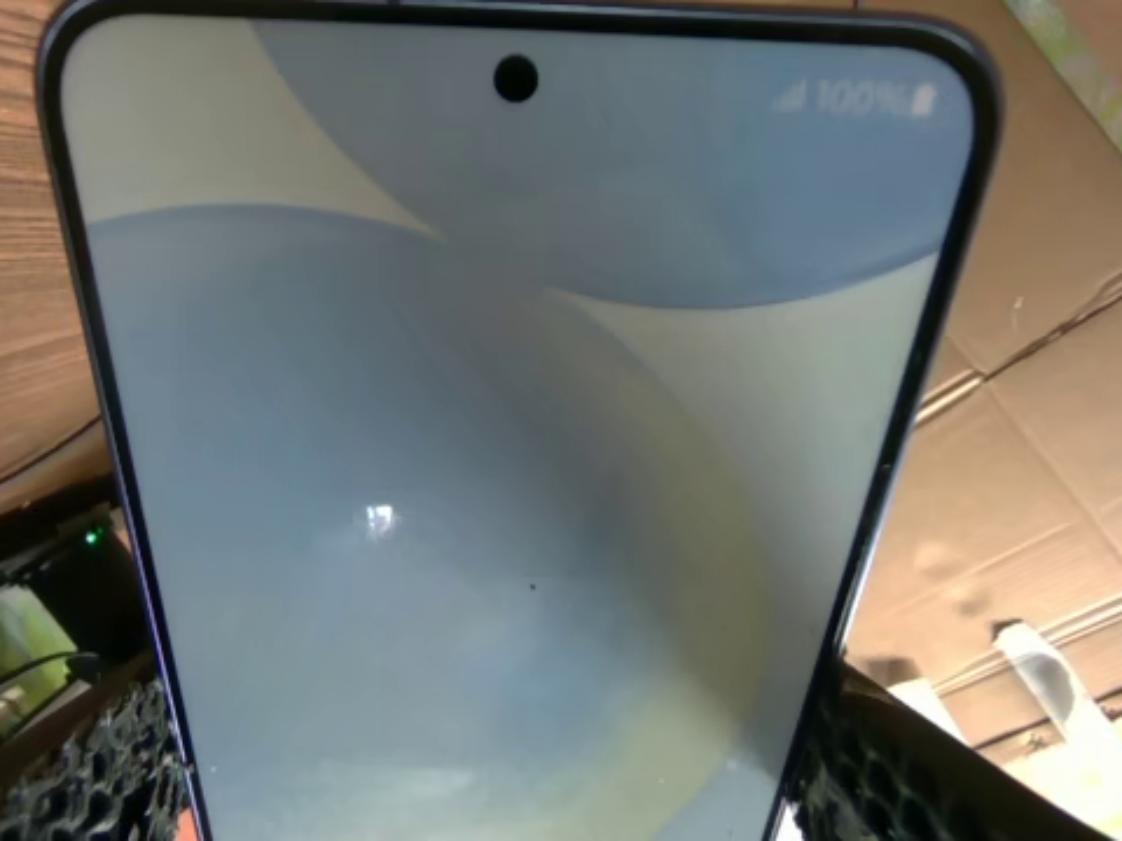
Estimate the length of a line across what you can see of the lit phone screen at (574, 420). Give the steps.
Physical span ≈ 7.8 cm
Edges: (106, 420), (910, 420)
Apparent span = 910 - 106 = 804 px
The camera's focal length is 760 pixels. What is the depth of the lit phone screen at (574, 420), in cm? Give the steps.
Depth = focal length · physical span / apparent span = 760 · 7.8 / 804 = 7.4 cm
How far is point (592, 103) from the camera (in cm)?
6.1
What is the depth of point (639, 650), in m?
0.08
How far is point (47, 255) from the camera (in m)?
0.27
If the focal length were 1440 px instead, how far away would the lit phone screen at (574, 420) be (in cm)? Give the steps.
Depth = focal length · physical span / apparent span = 1440 · 7.8 / 804 = 14.0 cm
